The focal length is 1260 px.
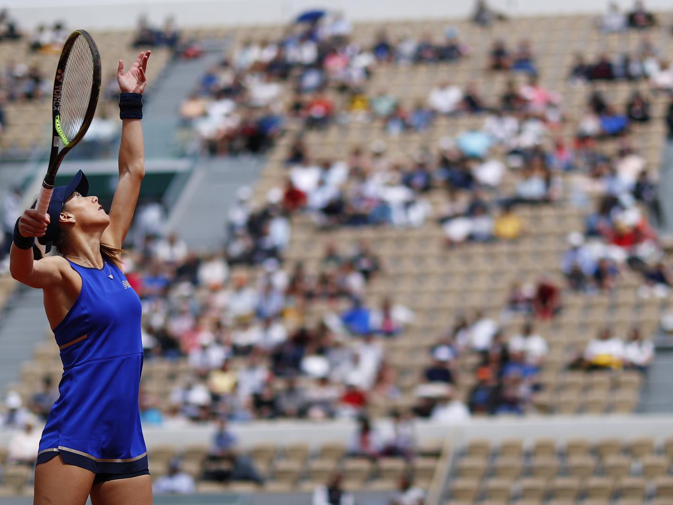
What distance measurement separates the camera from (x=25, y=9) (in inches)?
1165

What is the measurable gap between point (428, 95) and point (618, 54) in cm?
348

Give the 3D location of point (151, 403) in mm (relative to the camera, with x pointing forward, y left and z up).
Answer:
(16111, 2363, -1928)

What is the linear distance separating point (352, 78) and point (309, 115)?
1.24 meters

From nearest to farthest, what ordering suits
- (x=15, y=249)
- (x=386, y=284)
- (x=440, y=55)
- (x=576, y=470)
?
(x=15, y=249)
(x=576, y=470)
(x=386, y=284)
(x=440, y=55)

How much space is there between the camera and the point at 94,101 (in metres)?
4.24

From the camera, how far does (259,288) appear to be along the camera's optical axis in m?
18.0

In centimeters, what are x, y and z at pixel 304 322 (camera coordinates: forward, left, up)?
(1707, 44, -95)

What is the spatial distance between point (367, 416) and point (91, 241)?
33.5ft

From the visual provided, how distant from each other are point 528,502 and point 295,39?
1394 cm

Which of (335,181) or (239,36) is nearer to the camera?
(335,181)

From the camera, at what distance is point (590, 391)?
15.0 meters

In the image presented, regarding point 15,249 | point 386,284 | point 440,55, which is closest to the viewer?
point 15,249

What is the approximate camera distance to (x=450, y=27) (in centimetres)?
2530

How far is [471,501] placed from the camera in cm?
1333

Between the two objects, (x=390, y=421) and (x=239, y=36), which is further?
(x=239, y=36)

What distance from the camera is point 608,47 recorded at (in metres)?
23.4

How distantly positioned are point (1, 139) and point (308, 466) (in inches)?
467

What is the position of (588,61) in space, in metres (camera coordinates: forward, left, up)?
(22.73, -4.54, 3.45)

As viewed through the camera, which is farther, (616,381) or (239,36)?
(239,36)

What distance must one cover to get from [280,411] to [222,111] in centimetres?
886

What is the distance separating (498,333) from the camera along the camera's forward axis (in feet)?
52.1

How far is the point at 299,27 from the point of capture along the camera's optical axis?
2577 centimetres
